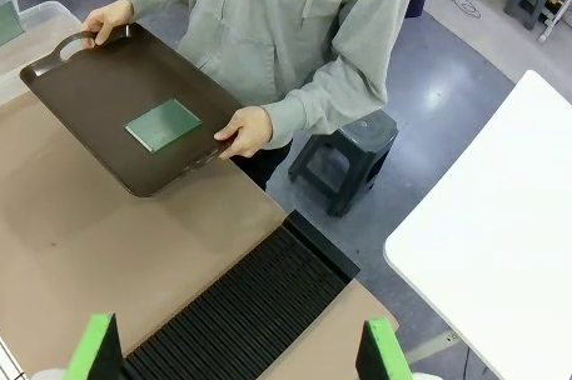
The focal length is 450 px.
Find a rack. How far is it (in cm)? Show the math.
Pixel: (239, 333)
Edges: (202, 292), (269, 366)
Size in the image = sqrt((269 - 202)^2 + (366 - 292)^2) = 100 px
True size: about 17.9 cm
Depth = focal length * true size / size in the image = 450 * 17.9 / 100 = 80.5 cm
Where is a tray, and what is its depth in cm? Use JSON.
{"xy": [102, 78], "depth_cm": 83.2}
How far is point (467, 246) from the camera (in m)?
0.95
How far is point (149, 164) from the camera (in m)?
0.74
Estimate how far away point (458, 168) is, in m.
1.07
